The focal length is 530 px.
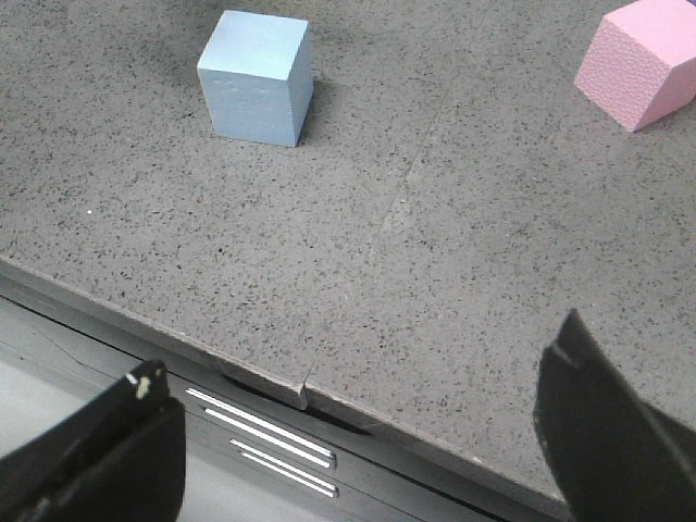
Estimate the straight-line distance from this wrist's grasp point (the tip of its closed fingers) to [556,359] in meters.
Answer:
0.041

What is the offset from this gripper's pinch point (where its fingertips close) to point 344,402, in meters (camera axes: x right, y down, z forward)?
(-0.003, 0.051, 0.172)

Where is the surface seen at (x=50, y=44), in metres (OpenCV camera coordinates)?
(-0.237, -0.165, 0.436)

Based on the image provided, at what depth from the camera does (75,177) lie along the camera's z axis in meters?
0.366

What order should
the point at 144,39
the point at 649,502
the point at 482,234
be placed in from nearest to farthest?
the point at 649,502
the point at 482,234
the point at 144,39

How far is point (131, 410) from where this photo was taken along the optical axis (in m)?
0.094

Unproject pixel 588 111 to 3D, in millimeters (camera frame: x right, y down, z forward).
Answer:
(181, -101, 400)

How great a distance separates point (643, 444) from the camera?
0.078m

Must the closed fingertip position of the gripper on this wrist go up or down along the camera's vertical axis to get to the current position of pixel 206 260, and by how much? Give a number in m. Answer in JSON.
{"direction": "up", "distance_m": 0.024}

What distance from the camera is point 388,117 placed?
39.6 centimetres

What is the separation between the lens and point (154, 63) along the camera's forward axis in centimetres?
42.5

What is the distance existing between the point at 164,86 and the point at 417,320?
26.4 centimetres

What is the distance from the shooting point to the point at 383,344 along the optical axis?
0.305 meters

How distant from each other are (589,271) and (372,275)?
13.3 centimetres

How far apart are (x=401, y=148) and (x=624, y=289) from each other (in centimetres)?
16.9

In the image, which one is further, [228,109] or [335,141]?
[335,141]

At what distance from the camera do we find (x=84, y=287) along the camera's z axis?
0.323 metres

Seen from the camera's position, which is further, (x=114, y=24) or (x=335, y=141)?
(x=114, y=24)

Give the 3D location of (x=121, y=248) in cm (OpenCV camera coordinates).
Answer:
(-14.0, 0.0, 33.7)

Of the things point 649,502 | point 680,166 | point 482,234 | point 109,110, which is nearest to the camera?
point 649,502

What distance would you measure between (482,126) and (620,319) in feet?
0.534

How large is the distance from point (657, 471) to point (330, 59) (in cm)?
40.3

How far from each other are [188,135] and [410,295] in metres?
0.198

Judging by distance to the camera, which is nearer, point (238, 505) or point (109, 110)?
point (109, 110)

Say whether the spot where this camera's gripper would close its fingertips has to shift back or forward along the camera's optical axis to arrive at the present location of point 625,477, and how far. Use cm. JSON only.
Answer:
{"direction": "back", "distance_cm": 3.5}

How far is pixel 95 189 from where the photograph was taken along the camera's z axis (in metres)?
0.360

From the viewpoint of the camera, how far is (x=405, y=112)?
0.399m
